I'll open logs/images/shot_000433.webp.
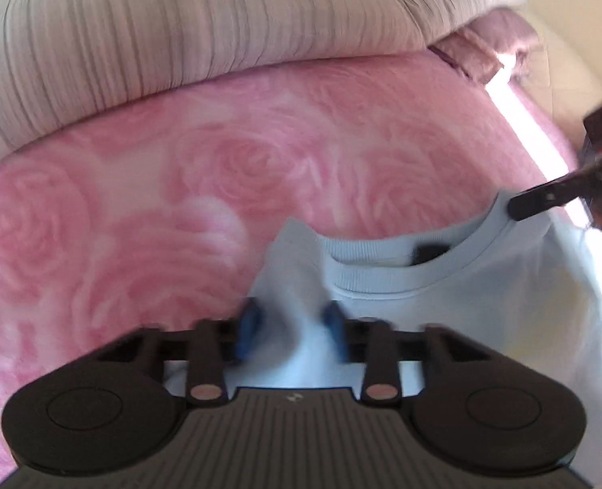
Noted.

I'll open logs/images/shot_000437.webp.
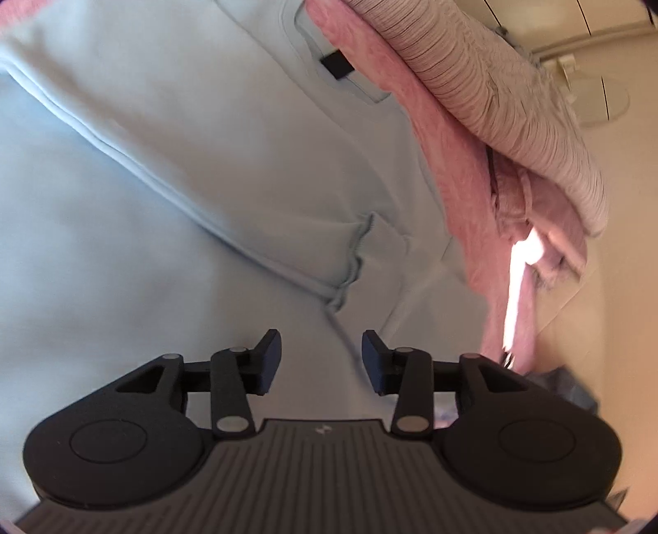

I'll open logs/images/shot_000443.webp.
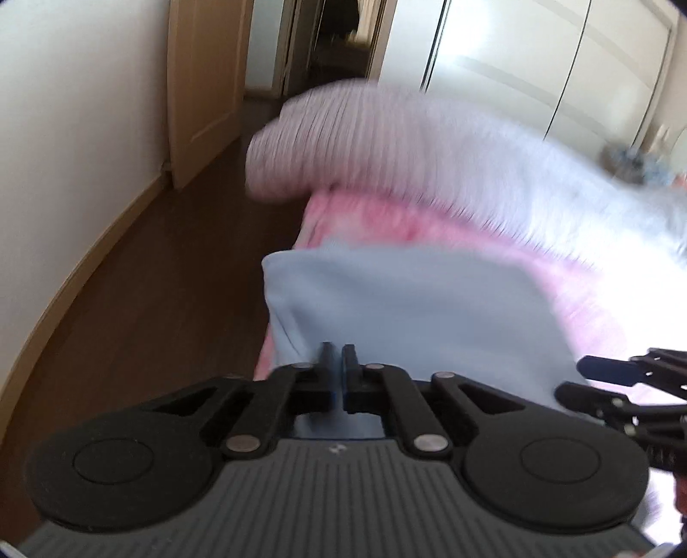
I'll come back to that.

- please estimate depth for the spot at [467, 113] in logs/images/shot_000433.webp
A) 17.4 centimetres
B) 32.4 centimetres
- B
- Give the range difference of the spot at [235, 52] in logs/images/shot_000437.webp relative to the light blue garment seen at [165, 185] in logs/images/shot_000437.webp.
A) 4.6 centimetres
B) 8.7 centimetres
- A
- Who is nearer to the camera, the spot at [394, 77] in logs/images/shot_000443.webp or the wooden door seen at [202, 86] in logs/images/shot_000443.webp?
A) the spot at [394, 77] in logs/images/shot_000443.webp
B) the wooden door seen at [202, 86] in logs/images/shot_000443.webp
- B
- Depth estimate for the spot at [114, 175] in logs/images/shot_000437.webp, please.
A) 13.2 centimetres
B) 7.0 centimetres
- A
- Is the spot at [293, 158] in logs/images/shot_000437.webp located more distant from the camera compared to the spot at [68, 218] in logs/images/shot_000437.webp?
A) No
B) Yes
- B
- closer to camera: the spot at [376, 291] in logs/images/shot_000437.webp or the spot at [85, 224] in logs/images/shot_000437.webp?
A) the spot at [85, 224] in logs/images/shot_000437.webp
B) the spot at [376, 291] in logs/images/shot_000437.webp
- A
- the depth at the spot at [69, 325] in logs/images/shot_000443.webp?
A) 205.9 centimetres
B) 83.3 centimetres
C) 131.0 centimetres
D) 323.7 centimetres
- B
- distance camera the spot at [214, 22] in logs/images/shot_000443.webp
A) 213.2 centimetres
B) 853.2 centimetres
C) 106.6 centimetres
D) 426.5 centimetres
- C
